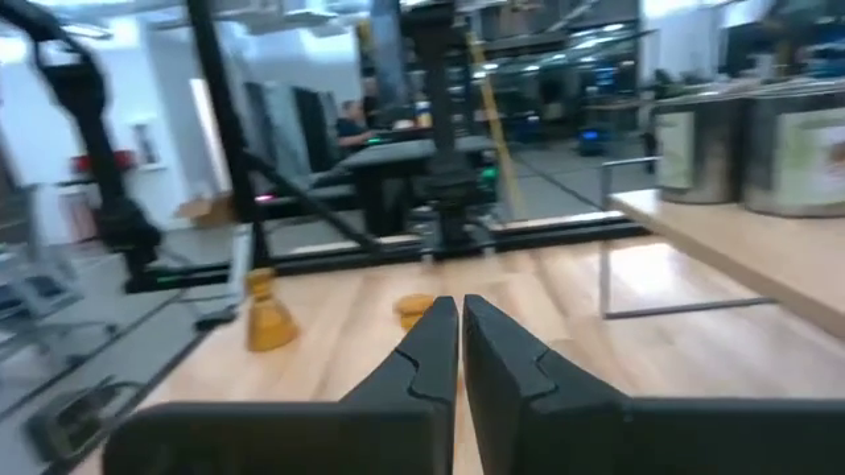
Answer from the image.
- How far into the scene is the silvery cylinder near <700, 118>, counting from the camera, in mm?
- 358 mm
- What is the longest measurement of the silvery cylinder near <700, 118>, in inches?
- 3.8 in
